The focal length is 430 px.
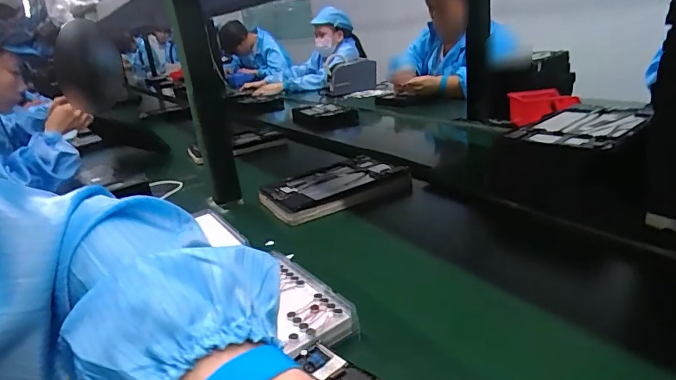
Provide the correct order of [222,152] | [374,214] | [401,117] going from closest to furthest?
[374,214]
[222,152]
[401,117]

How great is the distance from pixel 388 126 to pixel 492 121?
1.580 ft

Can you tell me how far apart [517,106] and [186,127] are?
45.93 inches

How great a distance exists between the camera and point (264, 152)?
3.961 feet

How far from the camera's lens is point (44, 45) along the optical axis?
1.057m

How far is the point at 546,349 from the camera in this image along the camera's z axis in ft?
1.328

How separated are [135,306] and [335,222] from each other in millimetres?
532

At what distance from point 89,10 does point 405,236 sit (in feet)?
6.244

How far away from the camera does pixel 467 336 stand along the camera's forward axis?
44.4cm

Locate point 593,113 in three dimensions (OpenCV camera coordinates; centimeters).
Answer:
(42.5, -12.7, 72.1)

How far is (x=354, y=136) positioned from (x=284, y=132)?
36.7cm

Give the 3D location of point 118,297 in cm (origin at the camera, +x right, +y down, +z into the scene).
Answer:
(-10.6, 5.2, 21.0)

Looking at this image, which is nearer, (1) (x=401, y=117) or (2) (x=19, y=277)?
(2) (x=19, y=277)

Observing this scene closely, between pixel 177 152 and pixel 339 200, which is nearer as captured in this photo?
pixel 339 200

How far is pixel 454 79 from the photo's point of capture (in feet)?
4.809

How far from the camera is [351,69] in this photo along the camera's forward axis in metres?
1.913

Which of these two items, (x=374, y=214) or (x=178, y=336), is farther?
(x=374, y=214)

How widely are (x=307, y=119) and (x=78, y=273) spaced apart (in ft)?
4.429

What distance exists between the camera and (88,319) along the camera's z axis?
8.68 inches

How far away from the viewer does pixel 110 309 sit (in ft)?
0.689

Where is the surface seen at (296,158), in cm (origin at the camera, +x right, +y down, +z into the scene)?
(-11.3, -8.5, 118.0)

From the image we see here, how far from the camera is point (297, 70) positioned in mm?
2720

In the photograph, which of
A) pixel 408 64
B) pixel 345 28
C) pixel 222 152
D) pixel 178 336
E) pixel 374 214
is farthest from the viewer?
pixel 345 28
